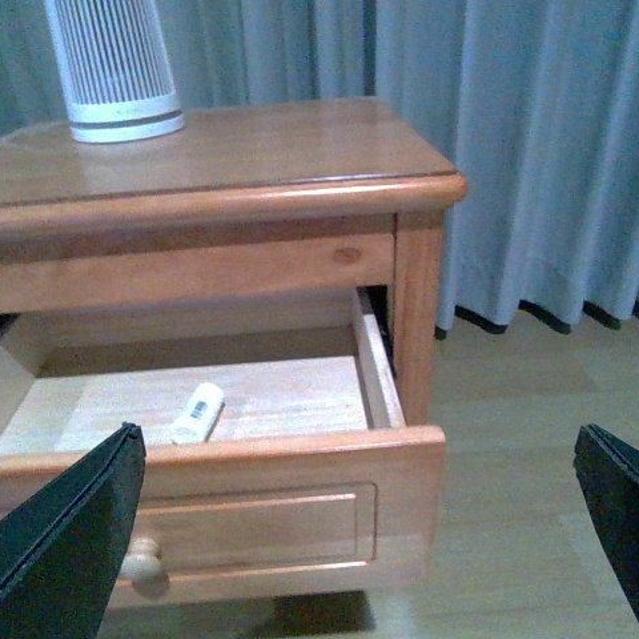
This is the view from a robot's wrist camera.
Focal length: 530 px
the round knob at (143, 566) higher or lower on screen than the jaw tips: lower
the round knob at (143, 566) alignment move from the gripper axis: 11.0 cm left, 21.2 cm down
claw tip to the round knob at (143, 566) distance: 27.0 cm
